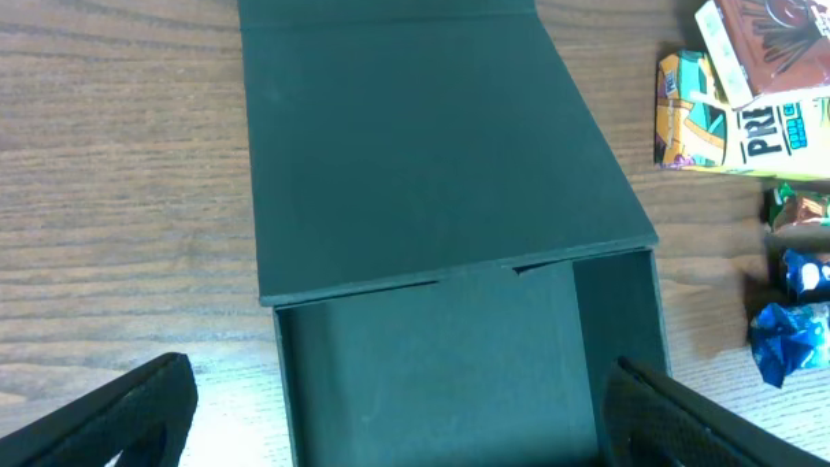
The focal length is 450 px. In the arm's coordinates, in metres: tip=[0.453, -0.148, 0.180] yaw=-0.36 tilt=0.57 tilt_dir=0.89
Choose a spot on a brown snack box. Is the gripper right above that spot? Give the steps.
Brown snack box: at (764, 26)
Going straight down, the gripper lands at: (335, 300)
Error right in the picture ~ 0.265 m
Error up in the picture ~ 0.176 m
Picture right, in the arm's axes = (cos(yaw), sin(yaw)) = (cos(-0.36), sin(-0.36)) = (0.936, -0.352)
Picture up, in the arm's axes = (-sin(yaw), cos(yaw)) = (0.352, 0.936)
Move = error right * picture right + error up * picture up = 0.265 * (0.936, -0.352) + 0.176 * (0.352, 0.936) = (0.310, 0.071) m
Goal = tip + move = (0.453, -0.148) + (0.310, 0.071) = (0.763, -0.077) m
Distance to move = sqrt(0.310**2 + 0.071**2) = 0.318 m
Lined up (within 0.02 m)? 0.318 >= 0.02, so no
